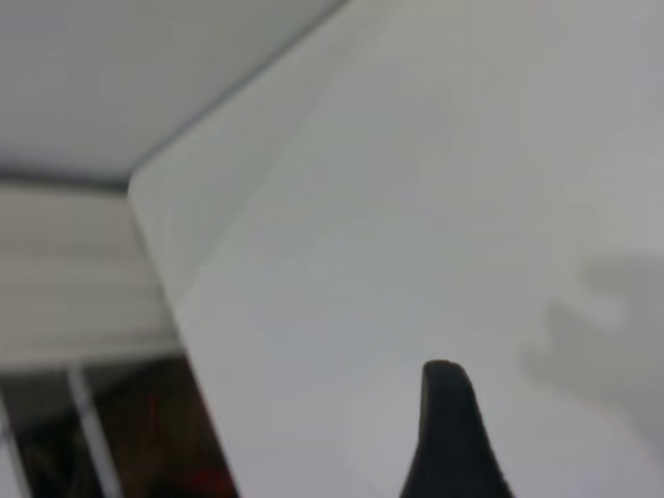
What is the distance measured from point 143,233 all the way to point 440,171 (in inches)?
14.14

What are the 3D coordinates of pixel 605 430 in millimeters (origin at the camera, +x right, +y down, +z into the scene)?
(200, 131, 483)

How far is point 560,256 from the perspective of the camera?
1.639 ft

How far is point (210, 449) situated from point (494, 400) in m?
1.540

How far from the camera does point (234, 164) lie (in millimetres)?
658

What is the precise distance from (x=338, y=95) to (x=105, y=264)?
32.6cm

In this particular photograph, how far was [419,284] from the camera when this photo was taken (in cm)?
55.6

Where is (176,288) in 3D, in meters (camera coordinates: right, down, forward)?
(-0.177, 0.035, 0.694)

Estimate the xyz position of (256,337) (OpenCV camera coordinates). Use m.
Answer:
(-0.083, 0.082, 0.640)

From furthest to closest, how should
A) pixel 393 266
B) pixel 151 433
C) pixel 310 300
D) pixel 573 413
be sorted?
pixel 151 433, pixel 310 300, pixel 393 266, pixel 573 413

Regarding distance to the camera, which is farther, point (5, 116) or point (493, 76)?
point (5, 116)

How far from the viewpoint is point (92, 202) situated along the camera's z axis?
2.414 feet

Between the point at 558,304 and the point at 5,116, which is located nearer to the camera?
the point at 558,304

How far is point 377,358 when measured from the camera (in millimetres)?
575

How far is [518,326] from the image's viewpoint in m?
0.514

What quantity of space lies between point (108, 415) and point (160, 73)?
5.795 feet

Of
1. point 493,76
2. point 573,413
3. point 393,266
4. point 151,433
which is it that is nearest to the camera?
point 573,413

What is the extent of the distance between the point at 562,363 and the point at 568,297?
5.2cm

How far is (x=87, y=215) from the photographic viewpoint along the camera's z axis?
72.5 cm

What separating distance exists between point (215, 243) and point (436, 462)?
594 mm

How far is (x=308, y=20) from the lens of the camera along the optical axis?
0.608 meters

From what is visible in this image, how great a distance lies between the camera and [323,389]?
0.602 m
